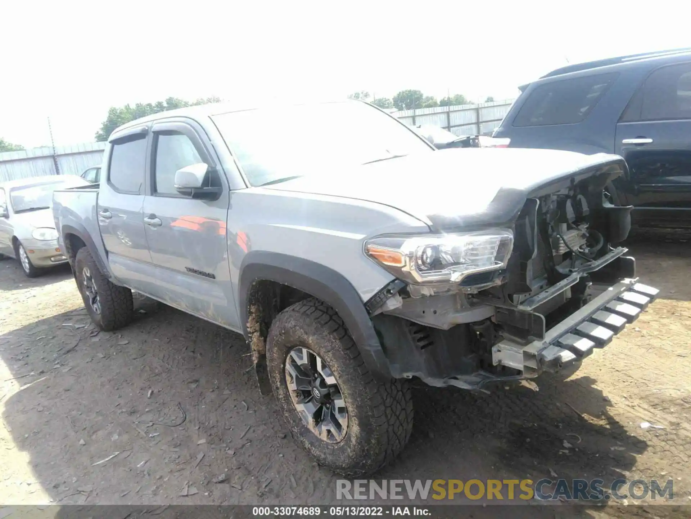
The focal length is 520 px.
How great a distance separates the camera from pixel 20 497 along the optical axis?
307 centimetres

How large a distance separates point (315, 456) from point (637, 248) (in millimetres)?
4567

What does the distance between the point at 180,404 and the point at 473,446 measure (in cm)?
213

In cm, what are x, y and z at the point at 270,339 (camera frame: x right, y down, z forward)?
(-42, 44, 291)

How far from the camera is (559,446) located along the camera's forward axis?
2.79 meters

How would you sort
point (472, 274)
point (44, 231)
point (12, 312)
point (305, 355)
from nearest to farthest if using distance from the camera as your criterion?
point (472, 274)
point (305, 355)
point (12, 312)
point (44, 231)

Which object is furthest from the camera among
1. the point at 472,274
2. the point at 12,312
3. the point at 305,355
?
the point at 12,312

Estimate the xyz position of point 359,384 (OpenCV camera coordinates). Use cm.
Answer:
(7, 59, 247)

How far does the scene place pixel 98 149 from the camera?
18625 millimetres

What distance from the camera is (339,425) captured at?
2.74 metres

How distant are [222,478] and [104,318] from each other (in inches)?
119

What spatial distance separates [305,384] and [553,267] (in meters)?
1.44

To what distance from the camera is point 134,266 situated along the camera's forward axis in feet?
14.4

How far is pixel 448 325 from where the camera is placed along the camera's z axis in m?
2.25

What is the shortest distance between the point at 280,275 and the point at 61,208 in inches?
160

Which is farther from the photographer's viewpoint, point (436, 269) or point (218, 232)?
point (218, 232)

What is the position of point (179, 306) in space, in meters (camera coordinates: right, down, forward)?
(-1.27, 0.36, 4.00)

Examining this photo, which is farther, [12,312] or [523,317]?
[12,312]

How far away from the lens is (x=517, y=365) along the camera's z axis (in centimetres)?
226

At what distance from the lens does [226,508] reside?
272 cm

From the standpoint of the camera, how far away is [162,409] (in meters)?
3.80

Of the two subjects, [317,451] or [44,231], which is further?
[44,231]

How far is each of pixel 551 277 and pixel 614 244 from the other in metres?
0.75
